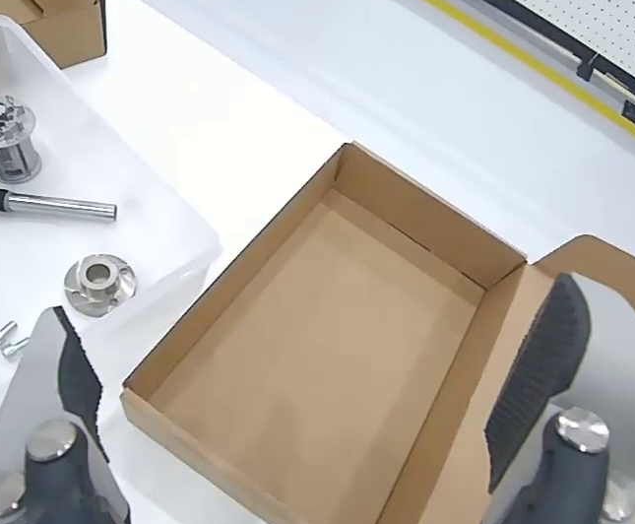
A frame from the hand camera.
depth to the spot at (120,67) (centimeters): 51.0
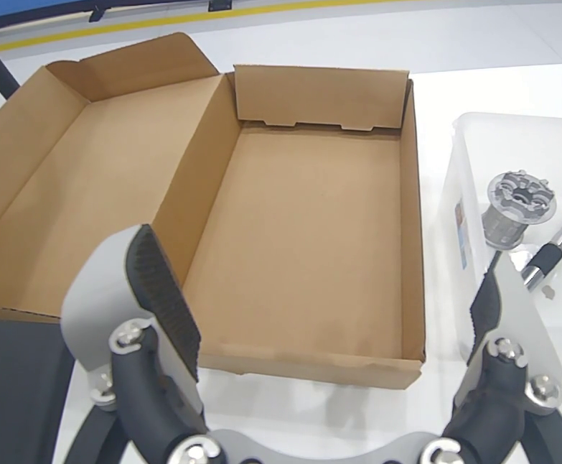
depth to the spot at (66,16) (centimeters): 177.0
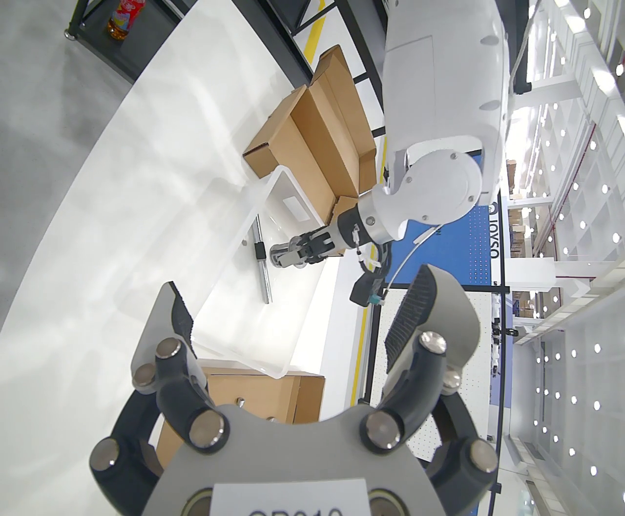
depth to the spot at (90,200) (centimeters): 24.7
